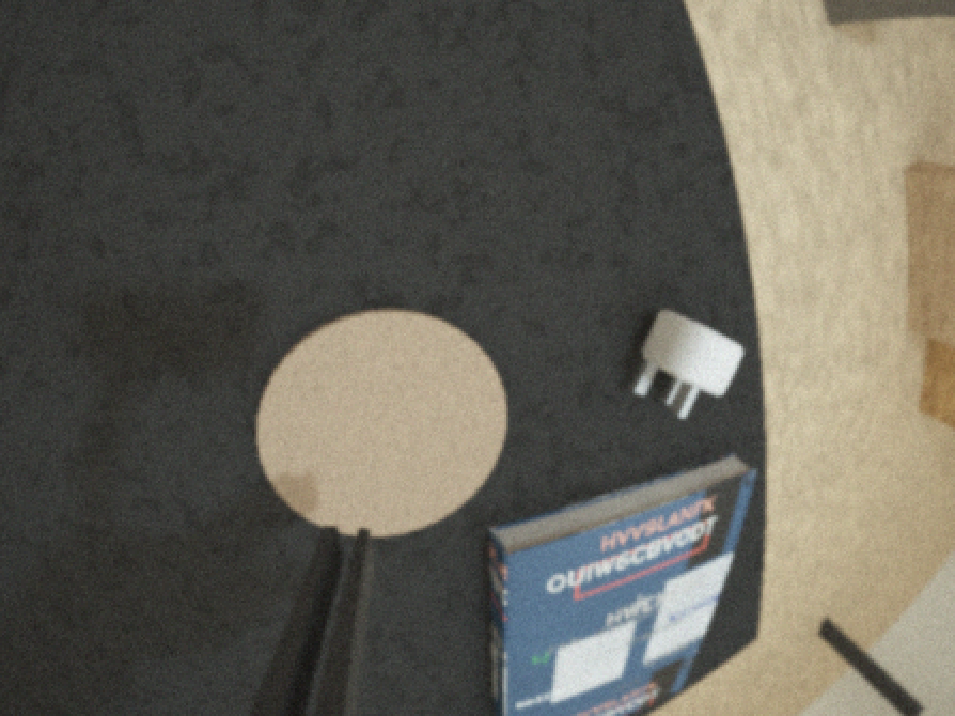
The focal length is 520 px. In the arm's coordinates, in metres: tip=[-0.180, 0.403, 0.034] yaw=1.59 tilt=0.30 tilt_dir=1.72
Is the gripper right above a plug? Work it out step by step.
Plug: pixel (686, 360)
Going straight down, the gripper lands at: (333, 443)
Offset right in the image ~ 0.135 m
Offset up in the image ~ 0.032 m
Image right, in the arm's axes = (cos(yaw), sin(yaw)) = (cos(1.59), sin(1.59)) = (-0.019, 1.000)
Image up, in the arm's axes = (-sin(yaw), cos(yaw)) = (-1.000, -0.019)
Move = offset right * image right + offset up * image up = 0.135 * (-0.019, 1.000) + 0.032 * (-1.000, -0.019) = (-0.035, 0.134) m
New position = tip + move = (-0.180, 0.403) + (-0.035, 0.134) = (-0.215, 0.537) m
Length of the move = sqrt((-0.035)**2 + 0.134**2) = 0.138 m
Lined up (within 0.02 m)? 0.138 >= 0.02, so no
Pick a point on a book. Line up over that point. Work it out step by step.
Book: pixel (607, 601)
Going straight down, the gripper lands at: (333, 443)
Offset right in the image ~ 0.132 m
Offset up in the image ~ -0.112 m
Image right, in the arm's axes = (cos(yaw), sin(yaw)) = (cos(1.59), sin(1.59)) = (-0.019, 1.000)
Image up, in the arm's axes = (-sin(yaw), cos(yaw)) = (-1.000, -0.019)
Move = offset right * image right + offset up * image up = 0.132 * (-0.019, 1.000) + (-0.112) * (-1.000, -0.019) = (0.109, 0.134) m
New position = tip + move = (-0.180, 0.403) + (0.109, 0.134) = (-0.071, 0.537) m
Length of the move = sqrt(0.109**2 + 0.134**2) = 0.173 m
Already lined up (within 0.02 m)? 0.173 >= 0.02, so no
